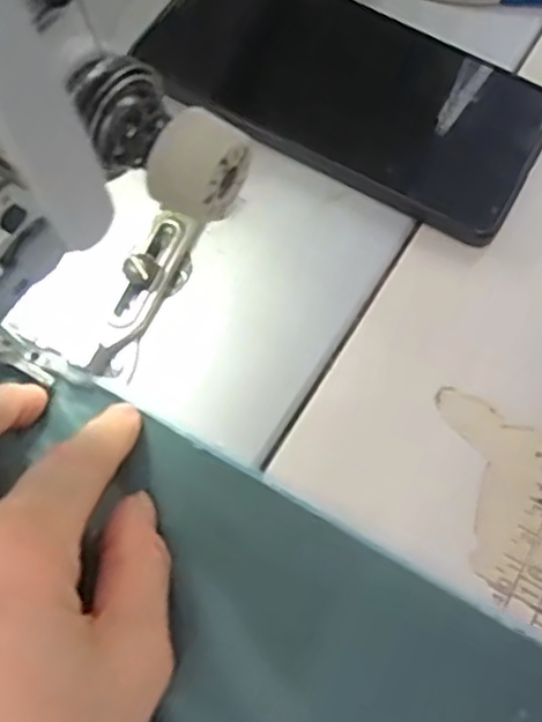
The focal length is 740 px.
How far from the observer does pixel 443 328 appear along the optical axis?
0.264 m

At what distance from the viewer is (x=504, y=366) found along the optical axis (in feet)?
0.844

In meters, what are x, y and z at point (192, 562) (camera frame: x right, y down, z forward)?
(-0.023, 0.061, 0.236)

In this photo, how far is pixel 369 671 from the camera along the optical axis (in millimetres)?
222

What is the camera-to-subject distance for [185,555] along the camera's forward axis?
237mm

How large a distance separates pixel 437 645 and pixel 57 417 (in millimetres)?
142

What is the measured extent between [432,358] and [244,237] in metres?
0.084

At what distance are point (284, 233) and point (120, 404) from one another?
0.085 meters

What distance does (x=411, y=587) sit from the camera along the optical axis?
0.227 metres

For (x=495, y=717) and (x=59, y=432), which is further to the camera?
(x=59, y=432)

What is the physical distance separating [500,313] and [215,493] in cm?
12.0

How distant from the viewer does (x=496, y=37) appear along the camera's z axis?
32.0 cm

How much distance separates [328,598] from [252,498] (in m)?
0.039

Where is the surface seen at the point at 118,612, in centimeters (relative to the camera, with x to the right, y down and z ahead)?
(-3.7, 6.2, 19.3)

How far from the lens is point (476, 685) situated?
0.708 ft

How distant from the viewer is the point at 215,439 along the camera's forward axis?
252mm

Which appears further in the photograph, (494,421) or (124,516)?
(494,421)

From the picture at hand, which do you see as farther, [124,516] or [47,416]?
[47,416]

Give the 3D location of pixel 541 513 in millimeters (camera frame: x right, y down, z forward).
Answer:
(89, 50, 239)

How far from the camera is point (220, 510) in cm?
24.0

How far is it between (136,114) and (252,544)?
0.458 ft
